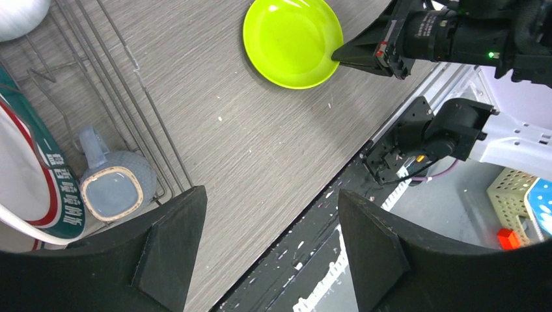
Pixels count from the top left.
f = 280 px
depth of the spot at (122, 203)
I'd say 0.236 m.
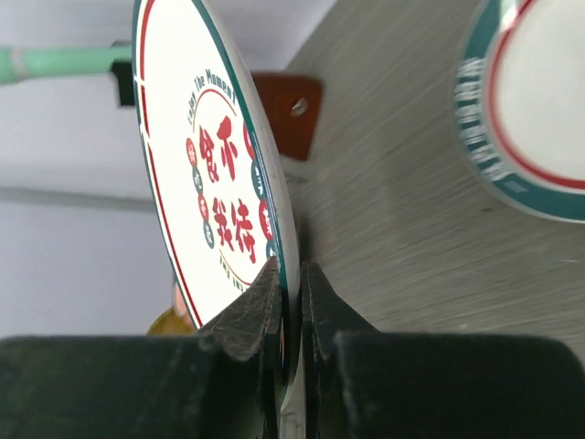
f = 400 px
depth of the spot at (11, 246)
I'd say 0.864 m.
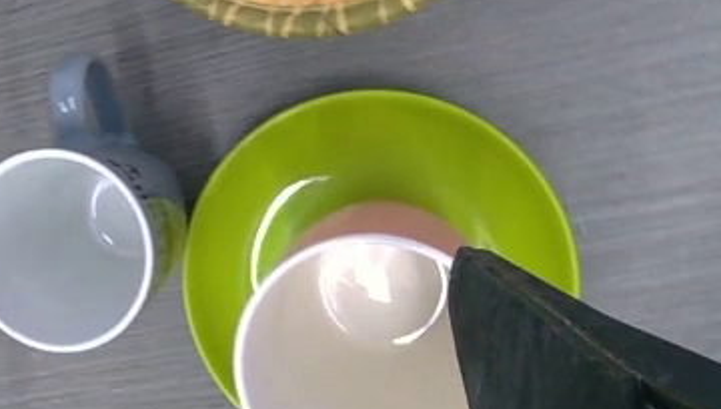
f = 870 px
depth of the spot at (233, 183)
I'd say 0.340 m.
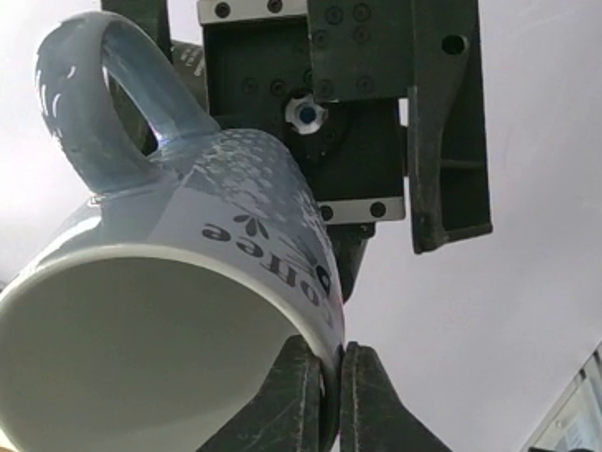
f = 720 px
depth of the spot at (472, 63)
I'd say 0.239 m.
